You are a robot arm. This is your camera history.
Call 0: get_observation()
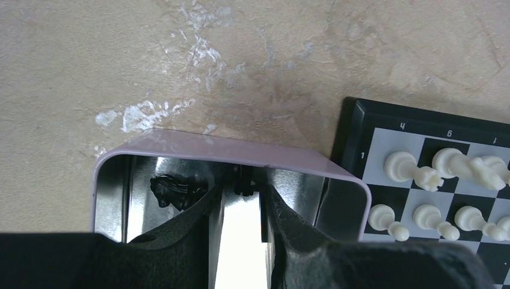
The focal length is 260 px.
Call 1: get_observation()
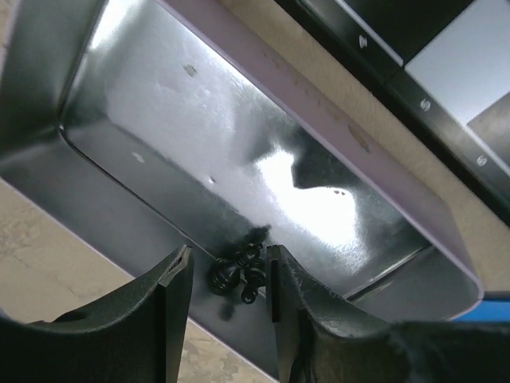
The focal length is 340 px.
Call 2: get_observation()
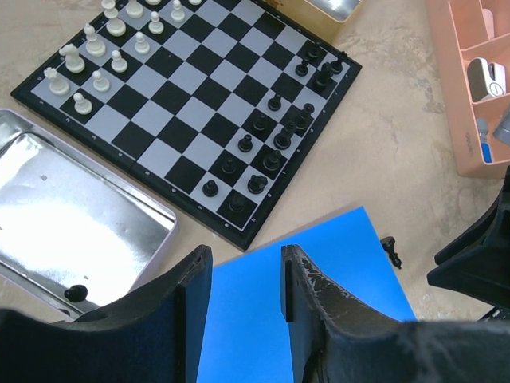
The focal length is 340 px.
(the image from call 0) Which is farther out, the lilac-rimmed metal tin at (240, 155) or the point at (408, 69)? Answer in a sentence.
Of the lilac-rimmed metal tin at (240, 155) and the point at (408, 69), the one sitting further away is the point at (408, 69).
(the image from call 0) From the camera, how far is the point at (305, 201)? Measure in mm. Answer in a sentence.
Relative to the camera, the point at (305, 201) sits at a depth of 161 millimeters.
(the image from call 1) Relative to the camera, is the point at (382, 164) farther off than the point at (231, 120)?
Nope
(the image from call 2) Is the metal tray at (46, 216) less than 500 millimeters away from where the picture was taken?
Yep
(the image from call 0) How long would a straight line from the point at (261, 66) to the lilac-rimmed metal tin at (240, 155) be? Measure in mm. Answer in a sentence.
A straight line from the point at (261, 66) to the lilac-rimmed metal tin at (240, 155) would be 60 millimeters long.
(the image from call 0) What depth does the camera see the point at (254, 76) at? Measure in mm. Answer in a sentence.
The camera sees the point at (254, 76) at a depth of 144 millimeters.
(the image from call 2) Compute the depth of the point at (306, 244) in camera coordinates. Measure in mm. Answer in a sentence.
The point at (306, 244) lies at roughly 354 millimeters from the camera.
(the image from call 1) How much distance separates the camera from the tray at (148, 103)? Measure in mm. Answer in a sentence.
The camera is separated from the tray at (148, 103) by 170 millimeters.
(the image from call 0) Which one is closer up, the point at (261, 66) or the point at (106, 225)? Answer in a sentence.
Weighing the point at (261, 66) against the point at (106, 225) for camera distance, the nearer is the point at (106, 225).
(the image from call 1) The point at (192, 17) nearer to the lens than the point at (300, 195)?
Yep
